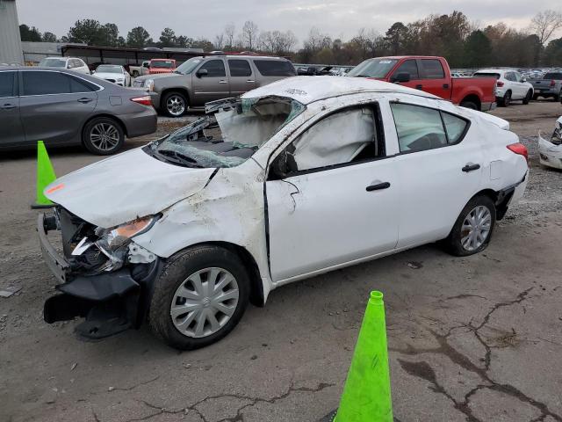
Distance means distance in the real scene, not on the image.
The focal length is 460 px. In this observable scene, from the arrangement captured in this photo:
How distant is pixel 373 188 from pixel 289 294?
3.65ft

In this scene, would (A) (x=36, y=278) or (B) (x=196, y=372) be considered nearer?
(B) (x=196, y=372)

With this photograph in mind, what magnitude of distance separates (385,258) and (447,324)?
121cm

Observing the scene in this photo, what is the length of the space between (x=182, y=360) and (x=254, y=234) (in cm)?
93

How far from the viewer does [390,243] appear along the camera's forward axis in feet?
12.5

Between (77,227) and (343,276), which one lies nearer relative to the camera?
(77,227)

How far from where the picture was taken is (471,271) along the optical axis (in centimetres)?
430

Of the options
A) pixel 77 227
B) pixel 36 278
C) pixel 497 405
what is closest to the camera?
pixel 497 405

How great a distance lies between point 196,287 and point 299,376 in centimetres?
83

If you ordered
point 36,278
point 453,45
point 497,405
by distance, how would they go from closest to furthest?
point 497,405 → point 36,278 → point 453,45

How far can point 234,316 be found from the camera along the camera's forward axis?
3.13 metres

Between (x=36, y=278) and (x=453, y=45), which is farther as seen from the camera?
(x=453, y=45)

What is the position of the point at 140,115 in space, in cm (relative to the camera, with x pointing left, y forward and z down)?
(272, 893, -184)

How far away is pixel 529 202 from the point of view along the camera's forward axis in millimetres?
6500

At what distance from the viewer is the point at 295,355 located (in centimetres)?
302

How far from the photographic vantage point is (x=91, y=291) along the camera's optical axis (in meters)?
2.65

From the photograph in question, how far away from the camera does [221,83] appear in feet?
45.3

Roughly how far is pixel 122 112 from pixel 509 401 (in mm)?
8017

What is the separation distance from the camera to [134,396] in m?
2.63

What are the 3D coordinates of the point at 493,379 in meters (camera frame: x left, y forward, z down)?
(-1.29, 2.81, 1.02)

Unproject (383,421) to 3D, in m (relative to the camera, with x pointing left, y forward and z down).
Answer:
(-0.47, 2.11, 0.96)

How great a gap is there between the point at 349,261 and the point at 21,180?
18.7 ft

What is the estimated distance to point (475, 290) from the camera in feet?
12.9
